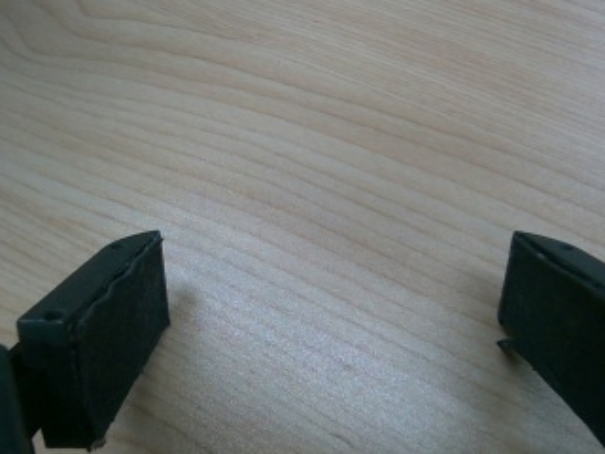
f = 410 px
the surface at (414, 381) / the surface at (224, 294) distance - 5.2 centimetres
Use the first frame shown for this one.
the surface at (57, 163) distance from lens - 12.5 centimetres
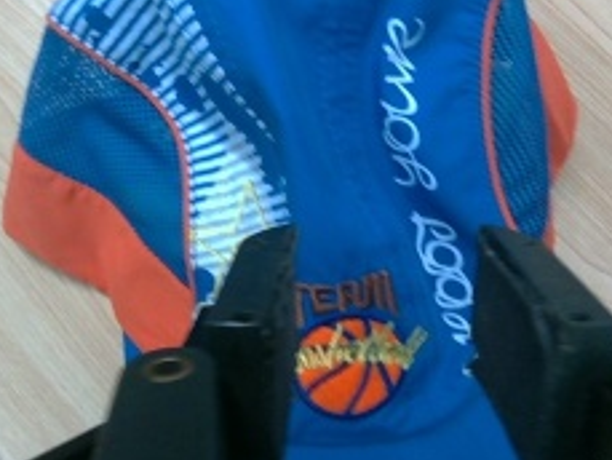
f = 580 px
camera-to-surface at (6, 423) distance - 21.0 centimetres
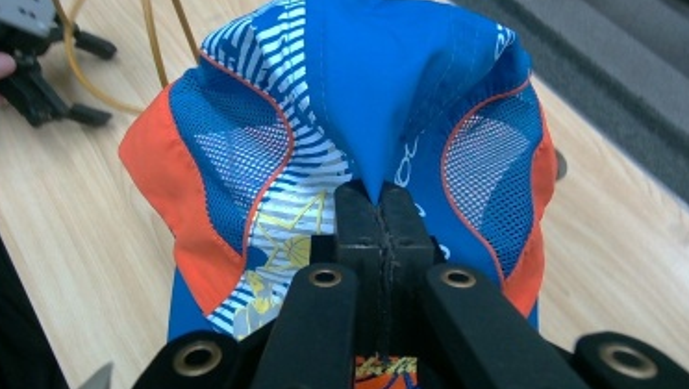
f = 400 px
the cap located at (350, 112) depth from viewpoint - 11.3 centimetres
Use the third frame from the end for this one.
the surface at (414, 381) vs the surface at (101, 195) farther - the surface at (101, 195)
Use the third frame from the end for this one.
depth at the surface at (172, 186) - 12.2 centimetres
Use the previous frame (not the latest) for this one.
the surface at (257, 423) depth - 7.6 centimetres
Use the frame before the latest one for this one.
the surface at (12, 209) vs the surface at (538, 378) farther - the surface at (12, 209)
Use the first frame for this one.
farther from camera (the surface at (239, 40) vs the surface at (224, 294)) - the surface at (239, 40)
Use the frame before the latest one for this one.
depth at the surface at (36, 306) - 22.1 centimetres
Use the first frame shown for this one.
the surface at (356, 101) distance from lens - 13.7 centimetres
